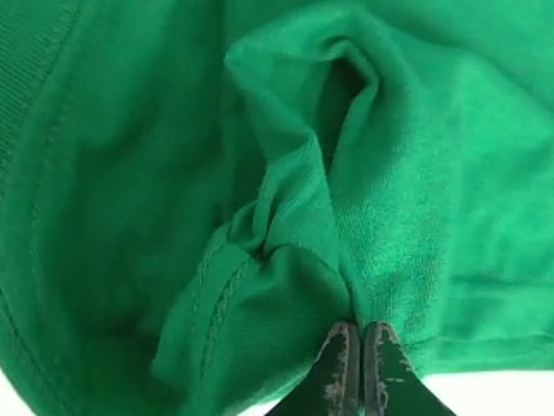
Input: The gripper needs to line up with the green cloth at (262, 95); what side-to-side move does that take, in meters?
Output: 0.022 left
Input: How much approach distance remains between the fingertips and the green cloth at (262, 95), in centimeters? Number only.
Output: 4.5
